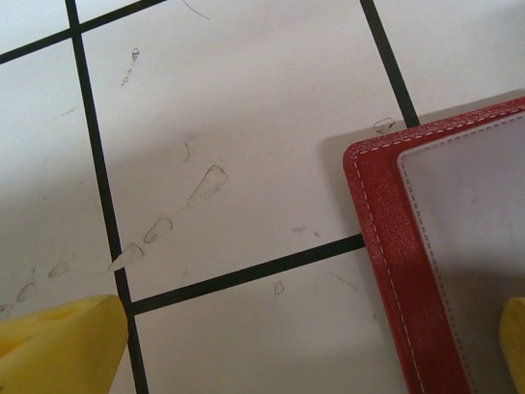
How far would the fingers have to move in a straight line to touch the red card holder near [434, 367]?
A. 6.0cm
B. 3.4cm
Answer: B
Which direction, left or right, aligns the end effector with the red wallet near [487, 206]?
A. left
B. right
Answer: B
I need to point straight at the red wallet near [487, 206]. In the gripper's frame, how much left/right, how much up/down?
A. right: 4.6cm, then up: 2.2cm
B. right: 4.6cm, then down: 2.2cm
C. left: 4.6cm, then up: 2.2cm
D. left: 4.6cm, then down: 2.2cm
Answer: A
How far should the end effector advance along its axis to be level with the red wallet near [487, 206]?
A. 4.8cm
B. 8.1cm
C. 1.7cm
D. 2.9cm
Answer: C
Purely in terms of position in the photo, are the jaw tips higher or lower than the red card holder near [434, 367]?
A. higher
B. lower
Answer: A
